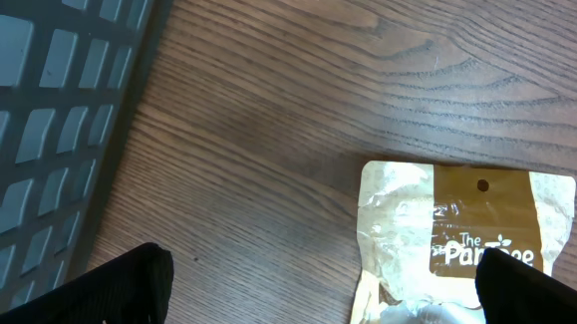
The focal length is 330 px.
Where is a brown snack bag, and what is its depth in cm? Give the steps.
Position in the image: (441, 212)
Endpoints: (358, 243), (556, 257)
Apparent span = sqrt((556 - 358)^2 + (257 - 243)^2) = 198 px
Physical span ≈ 12.5 cm
Distance = focal length * physical span / apparent span = 330 * 12.5 / 198 = 20.8 cm
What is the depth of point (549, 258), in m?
0.200
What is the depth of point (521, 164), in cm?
22.4
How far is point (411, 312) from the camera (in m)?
0.231
